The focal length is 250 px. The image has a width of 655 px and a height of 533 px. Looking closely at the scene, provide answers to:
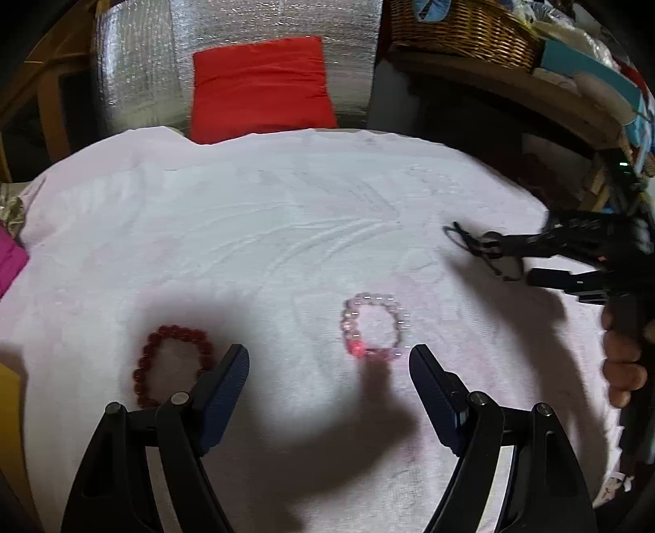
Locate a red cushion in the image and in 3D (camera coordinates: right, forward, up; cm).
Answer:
(262, 88), at (-17.1, 50.6, 51.0)

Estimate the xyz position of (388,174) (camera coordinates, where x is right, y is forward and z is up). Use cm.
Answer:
(8.2, 30.8, 14.3)

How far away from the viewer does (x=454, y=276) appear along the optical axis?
187 mm

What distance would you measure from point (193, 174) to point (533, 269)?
439 millimetres

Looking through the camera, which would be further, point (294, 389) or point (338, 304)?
point (338, 304)

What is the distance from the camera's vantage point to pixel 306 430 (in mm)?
110

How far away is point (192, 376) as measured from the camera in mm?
124

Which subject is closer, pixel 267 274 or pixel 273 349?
pixel 273 349

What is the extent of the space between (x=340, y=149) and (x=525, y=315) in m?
0.343

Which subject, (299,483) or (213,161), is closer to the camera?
(299,483)

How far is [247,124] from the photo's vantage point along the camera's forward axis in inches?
20.18

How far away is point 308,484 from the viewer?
0.091 m

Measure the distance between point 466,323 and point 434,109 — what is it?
98.6 centimetres

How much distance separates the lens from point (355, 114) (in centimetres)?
78.1

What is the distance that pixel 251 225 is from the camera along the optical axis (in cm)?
21.4

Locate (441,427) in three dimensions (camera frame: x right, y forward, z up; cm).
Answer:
(3.8, 6.7, -4.8)

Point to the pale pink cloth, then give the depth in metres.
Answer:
(286, 245), 0.195 metres

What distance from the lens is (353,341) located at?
145mm

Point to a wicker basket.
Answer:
(462, 30)

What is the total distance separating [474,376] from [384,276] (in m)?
0.095

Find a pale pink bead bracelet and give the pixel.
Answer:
(375, 325)

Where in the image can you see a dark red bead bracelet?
(172, 362)
